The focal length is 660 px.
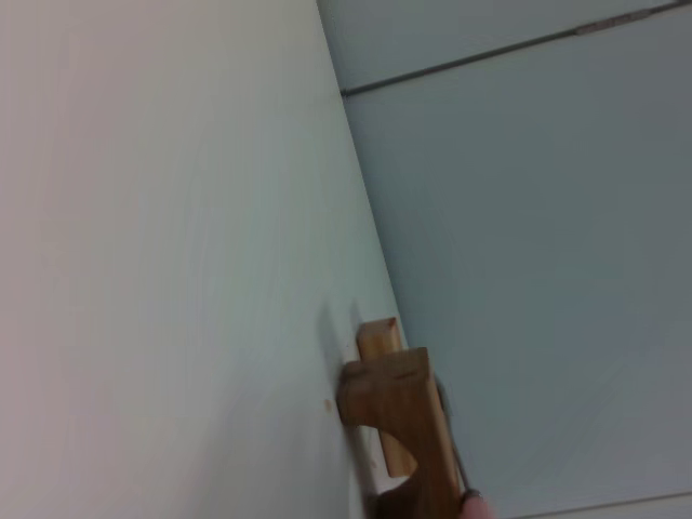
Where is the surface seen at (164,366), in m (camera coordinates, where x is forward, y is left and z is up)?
(0.096, 0.025, -0.015)

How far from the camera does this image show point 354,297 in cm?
29.8

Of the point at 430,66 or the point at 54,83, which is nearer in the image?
the point at 54,83

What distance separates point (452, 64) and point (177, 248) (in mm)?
378

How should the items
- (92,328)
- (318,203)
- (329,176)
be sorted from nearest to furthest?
(92,328), (318,203), (329,176)

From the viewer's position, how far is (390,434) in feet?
0.652

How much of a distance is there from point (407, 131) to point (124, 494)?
417 mm

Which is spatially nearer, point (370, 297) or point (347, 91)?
point (370, 297)

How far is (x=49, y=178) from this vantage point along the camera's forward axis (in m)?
0.077

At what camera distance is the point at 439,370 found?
0.544 metres

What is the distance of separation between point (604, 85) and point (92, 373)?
44.4cm

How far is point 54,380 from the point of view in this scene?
0.070 m

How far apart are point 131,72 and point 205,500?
6.9 cm

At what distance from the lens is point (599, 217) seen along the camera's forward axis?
18.97 inches

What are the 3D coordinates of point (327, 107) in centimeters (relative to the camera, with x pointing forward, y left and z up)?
(36.7, 0.6, 8.6)

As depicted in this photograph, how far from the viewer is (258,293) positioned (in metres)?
0.149

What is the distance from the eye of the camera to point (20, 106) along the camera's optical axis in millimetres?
75

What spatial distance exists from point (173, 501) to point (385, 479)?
0.185 metres

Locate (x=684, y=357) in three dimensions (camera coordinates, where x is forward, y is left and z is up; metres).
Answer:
(0.516, -0.268, -0.074)

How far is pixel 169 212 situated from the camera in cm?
11.0

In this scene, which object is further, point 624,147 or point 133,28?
point 624,147

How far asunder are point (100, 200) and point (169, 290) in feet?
0.066

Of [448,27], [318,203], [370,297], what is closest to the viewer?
[318,203]
